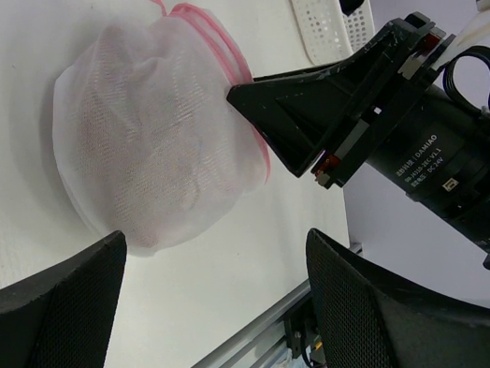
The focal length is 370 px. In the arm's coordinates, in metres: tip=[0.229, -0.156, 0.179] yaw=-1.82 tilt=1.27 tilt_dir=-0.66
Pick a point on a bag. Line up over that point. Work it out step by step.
Bag: pixel (158, 157)
Spot straight below the gripper: (20, 246)
Error right in the picture ≈ 0.053 m
Error up in the picture ≈ 0.060 m
Picture right, in the arm's axes = (cos(yaw), sin(yaw)) = (cos(-1.82), sin(-1.82)) = (-0.247, -0.969)
Picture up, in the arm's axes = (-sin(yaw), cos(yaw)) = (0.969, -0.247)
Move = error right × picture right + error up × picture up = 0.053 × (-0.247, -0.969) + 0.060 × (0.969, -0.247) = (0.045, -0.066) m
New position = tip + move = (0.229, -0.156) + (0.045, -0.066) = (0.274, -0.222) m
Distance to move = √(0.045² + (-0.066)²) = 0.080 m
Lined up to begin with (within 0.02 m)? 0.080 ≥ 0.02, so no
